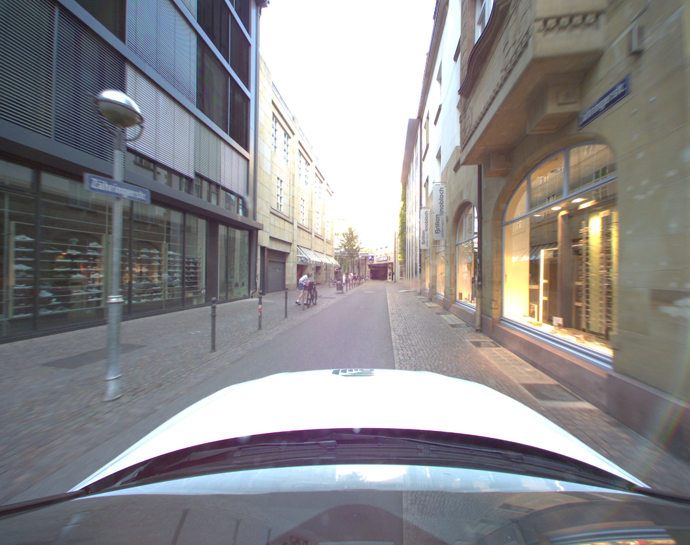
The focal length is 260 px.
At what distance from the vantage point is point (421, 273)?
17975mm

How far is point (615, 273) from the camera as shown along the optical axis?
2664 mm

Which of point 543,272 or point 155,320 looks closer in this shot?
point 543,272

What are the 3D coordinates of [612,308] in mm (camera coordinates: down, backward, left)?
(389, -2684, -2734)

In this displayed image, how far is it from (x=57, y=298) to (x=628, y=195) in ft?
39.5

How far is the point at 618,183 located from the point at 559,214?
5.97ft

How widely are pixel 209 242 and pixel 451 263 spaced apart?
1004 cm

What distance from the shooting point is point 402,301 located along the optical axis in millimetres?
13649

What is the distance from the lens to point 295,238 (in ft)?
70.3

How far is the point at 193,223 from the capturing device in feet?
35.2

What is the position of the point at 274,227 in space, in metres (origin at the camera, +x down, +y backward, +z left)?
(-2.94, -17.70, 5.19)

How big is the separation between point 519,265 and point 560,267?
1554mm

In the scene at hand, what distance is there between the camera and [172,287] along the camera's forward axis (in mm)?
9392

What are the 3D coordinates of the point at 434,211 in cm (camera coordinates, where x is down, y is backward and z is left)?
(-233, -1029, -337)

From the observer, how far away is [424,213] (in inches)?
558

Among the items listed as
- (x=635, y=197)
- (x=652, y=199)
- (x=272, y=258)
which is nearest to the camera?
(x=652, y=199)

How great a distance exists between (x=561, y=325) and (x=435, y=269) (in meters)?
9.34

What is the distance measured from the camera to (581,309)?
373 centimetres

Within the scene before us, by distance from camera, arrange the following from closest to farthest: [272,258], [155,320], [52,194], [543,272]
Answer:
[543,272]
[52,194]
[155,320]
[272,258]

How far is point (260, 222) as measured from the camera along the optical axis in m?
15.6

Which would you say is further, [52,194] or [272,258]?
[272,258]

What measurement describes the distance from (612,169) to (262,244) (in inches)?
610

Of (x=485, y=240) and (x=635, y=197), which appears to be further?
(x=485, y=240)
